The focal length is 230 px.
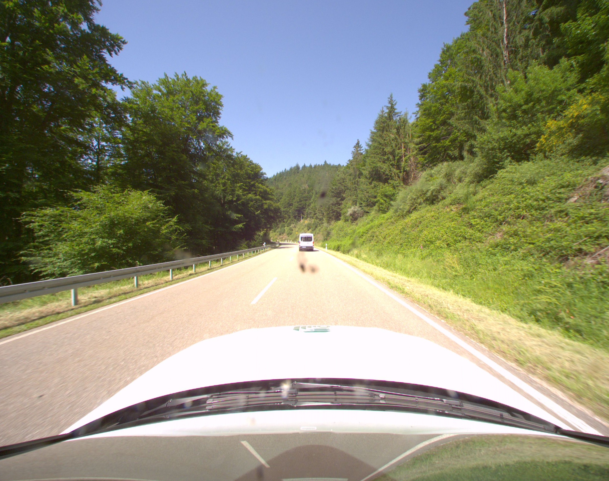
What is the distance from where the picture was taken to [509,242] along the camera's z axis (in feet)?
25.9

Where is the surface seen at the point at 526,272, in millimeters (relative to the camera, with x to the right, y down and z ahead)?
(5953, 905, 6225)

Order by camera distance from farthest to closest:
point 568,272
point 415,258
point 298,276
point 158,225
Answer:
point 158,225, point 415,258, point 298,276, point 568,272

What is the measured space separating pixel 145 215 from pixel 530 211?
65.2 ft

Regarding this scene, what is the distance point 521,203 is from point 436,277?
435 centimetres

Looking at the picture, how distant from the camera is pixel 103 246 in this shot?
12769mm

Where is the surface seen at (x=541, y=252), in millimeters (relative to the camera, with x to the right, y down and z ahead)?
(6807, 398, 6675)

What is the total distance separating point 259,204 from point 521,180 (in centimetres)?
6270

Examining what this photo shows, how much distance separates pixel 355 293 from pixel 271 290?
255cm

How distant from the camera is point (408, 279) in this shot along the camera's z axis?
9.04 meters

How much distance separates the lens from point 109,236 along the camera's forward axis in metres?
13.3

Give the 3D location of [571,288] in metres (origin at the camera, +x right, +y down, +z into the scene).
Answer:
(5.82, 1.08, 5.06)

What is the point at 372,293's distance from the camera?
644 centimetres

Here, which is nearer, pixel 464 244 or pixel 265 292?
pixel 265 292

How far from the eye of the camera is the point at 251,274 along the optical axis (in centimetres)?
1055

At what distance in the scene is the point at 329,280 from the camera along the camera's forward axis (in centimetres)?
870

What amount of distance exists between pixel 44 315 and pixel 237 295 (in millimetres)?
3990

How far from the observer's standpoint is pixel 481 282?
7245 mm

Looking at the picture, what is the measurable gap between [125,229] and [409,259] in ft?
55.9

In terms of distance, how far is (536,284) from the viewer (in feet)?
15.6

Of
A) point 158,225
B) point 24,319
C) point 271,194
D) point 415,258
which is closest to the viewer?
point 24,319

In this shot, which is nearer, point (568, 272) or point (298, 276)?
point (568, 272)

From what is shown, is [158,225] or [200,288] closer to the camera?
[200,288]
